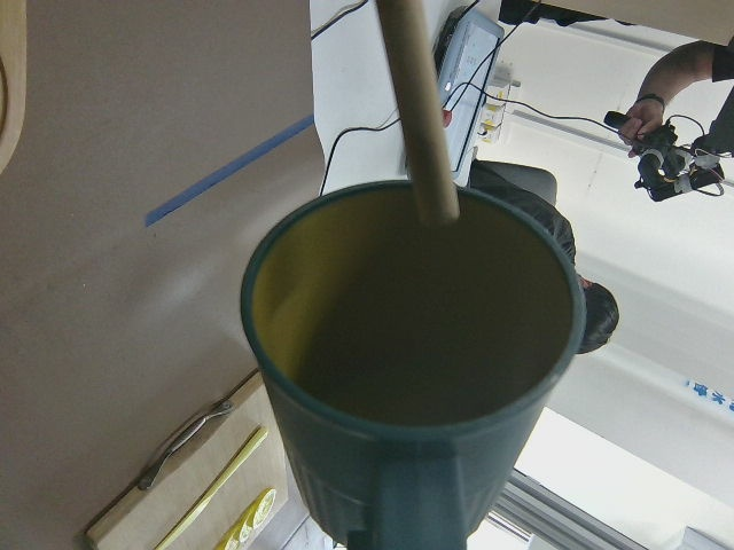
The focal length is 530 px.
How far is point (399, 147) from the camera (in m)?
0.909
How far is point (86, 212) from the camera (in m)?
0.340
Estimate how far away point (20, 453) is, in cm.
37.5
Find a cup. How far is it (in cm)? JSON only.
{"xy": [414, 344], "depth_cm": 16.7}
